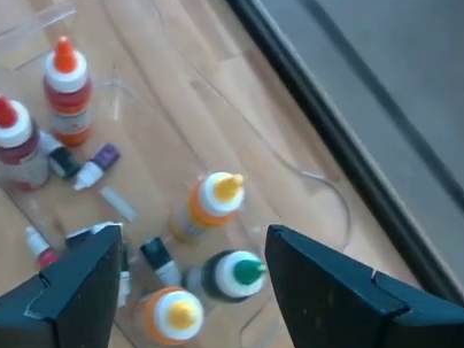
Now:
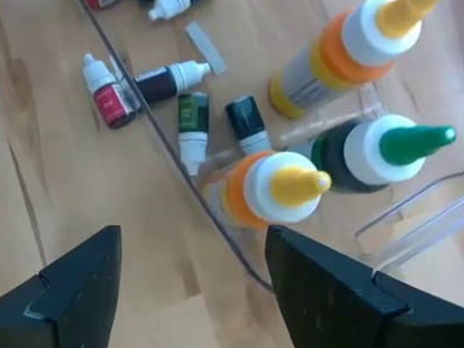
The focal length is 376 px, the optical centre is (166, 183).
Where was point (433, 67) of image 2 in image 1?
[283, 185]
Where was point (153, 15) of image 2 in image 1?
[76, 187]
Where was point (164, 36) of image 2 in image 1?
[86, 199]
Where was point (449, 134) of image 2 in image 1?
[261, 266]
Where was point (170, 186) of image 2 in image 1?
hidden
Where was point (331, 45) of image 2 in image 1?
[194, 205]
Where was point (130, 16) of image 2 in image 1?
[58, 188]
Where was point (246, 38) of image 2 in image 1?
[147, 190]
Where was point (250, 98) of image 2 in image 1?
[156, 238]
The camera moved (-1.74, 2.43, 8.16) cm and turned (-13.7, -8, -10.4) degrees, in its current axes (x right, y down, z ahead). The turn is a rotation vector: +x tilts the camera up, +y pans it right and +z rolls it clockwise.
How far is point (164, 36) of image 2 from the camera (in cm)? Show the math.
Same point in image 1: (86, 199)
Lens distortion: small
With the camera's turn undone = (86, 199) rotated by (13.7, 8, 10.4) degrees = (145, 99)
Parallax in y = 99 − 36 = 63 px
Pixels from centre = 99 − 183 = -84 px
Depth = (focal length × move down − pixels from centre × move ahead) ÷ parallax = (376 × 2.43 − (-84) × 8.16) ÷ 63 = (913.68 − (-685.44)) ÷ 63 = 1599.12 ÷ 63 = 25.4 cm
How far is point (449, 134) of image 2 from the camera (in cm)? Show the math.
Same point in image 1: (261, 266)
Lens distortion: small
With the camera's turn undone = (261, 266) rotated by (13.7, 8, 10.4) degrees = (307, 197)
Parallax in x = 307 − 449 = -142 px
Pixels from centre = 307 − 166 = 141 px
Depth = (focal length × move right − pixels from centre × move ahead) ÷ parallax = (376 × (-1.74) − 141 × 8.16) ÷ (-142) = (-654.24 − 1150.56) ÷ (-142) = -1804.8 ÷ (-142) = 12.7 cm
